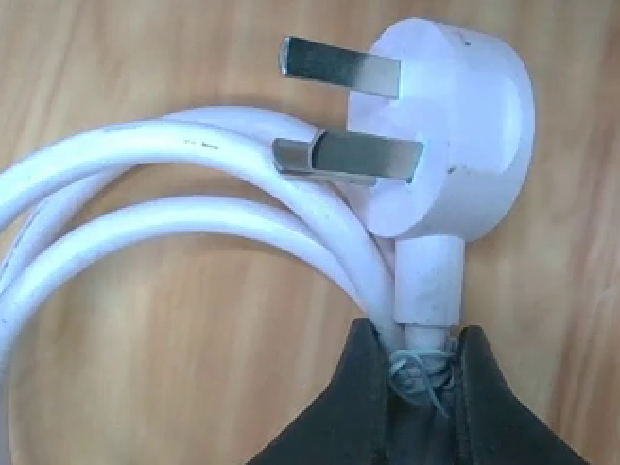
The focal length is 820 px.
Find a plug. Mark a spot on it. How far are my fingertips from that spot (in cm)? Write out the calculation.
Where the fingertips would meet: at (430, 339), depth ≈ 14.9 cm
Plug: at (428, 161), depth ≈ 12.6 cm
Ahead = object depth - fingertip depth = 12.6 - 14.9 = -2.3 cm
Right of the fingertips ≈ 0.0 cm
Down from the fingertips ≈ -3.0 cm
Straight-line distance = √(ahead² + right² + down²) = √((-2.3)² + 0.0² + (-3.0)²) = 3.8 cm
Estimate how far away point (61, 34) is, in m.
0.18
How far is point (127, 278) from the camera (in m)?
0.17
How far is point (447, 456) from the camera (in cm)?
13.0
